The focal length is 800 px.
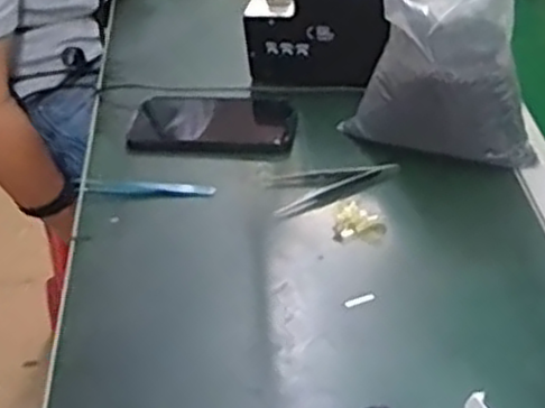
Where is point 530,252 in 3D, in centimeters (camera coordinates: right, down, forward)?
(21.8, 4.1, 66.2)

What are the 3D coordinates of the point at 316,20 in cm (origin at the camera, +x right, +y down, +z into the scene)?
(4.6, -18.7, 81.1)

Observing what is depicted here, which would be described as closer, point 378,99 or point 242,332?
point 242,332

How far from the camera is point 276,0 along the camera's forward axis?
840 millimetres

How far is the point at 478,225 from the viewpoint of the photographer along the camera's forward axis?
69.3cm

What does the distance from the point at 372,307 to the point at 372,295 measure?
0.013m

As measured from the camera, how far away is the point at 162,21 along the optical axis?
3.201 ft

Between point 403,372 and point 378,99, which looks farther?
point 378,99

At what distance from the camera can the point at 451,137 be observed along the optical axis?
0.722m

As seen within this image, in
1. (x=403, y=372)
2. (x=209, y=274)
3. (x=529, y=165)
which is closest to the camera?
(x=403, y=372)

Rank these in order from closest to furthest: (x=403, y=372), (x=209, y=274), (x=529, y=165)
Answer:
(x=403, y=372) < (x=209, y=274) < (x=529, y=165)

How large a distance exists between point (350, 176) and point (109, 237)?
0.219 m

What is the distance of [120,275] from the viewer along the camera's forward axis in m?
0.662

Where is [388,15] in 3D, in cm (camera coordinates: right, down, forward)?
(10.3, -16.8, 70.2)

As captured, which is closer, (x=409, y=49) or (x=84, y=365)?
(x=84, y=365)

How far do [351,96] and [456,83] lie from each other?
6.67 inches

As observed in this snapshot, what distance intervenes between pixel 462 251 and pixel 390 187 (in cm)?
9.8

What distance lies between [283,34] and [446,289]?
345mm

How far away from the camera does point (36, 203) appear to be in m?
1.046

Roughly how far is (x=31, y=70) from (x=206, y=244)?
1.603ft

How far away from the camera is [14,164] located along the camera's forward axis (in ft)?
3.284

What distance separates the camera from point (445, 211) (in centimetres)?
70.5

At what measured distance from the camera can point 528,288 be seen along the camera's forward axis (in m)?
0.630
